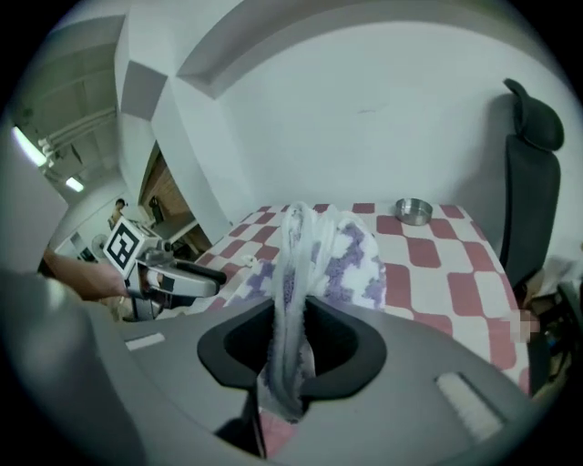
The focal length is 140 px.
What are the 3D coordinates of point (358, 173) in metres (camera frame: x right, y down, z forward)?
(0.215, -0.188, 0.414)

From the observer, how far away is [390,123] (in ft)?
0.936

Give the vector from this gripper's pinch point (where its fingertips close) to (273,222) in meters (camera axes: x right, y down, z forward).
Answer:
(-0.064, -0.077, 0.372)

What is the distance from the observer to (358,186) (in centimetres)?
43.8

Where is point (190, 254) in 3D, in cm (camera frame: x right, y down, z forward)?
(-185.5, 45.0, 210.6)

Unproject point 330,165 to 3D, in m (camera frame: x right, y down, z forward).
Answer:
(0.125, -0.223, 0.441)

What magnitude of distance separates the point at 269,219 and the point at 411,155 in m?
0.520

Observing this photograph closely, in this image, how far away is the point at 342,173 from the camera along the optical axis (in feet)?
1.440

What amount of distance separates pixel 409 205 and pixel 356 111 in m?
0.312

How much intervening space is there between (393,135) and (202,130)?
0.701 m

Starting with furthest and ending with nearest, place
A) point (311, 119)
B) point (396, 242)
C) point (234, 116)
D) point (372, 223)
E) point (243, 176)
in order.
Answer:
1. point (243, 176)
2. point (234, 116)
3. point (311, 119)
4. point (372, 223)
5. point (396, 242)

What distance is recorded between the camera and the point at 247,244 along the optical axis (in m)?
0.405

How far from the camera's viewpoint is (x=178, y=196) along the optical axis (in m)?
1.209

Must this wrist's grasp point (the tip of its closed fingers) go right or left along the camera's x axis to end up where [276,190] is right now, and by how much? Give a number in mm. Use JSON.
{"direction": "left", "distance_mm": 72}

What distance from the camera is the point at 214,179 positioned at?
0.522m

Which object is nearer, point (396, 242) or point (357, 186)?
point (396, 242)

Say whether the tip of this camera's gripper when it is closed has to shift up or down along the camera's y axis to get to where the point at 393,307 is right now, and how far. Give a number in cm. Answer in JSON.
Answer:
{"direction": "down", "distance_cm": 6.3}

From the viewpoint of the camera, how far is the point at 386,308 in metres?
0.164

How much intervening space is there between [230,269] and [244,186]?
464 millimetres

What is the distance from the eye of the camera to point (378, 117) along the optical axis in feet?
0.958

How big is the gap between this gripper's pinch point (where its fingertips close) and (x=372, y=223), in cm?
31.6

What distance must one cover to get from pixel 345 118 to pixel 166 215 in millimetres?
2832

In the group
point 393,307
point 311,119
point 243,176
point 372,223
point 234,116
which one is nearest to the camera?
point 393,307

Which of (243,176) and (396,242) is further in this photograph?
(243,176)

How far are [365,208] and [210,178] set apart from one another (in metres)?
0.604

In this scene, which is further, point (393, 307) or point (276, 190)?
point (276, 190)

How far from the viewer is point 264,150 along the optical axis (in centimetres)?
50.7
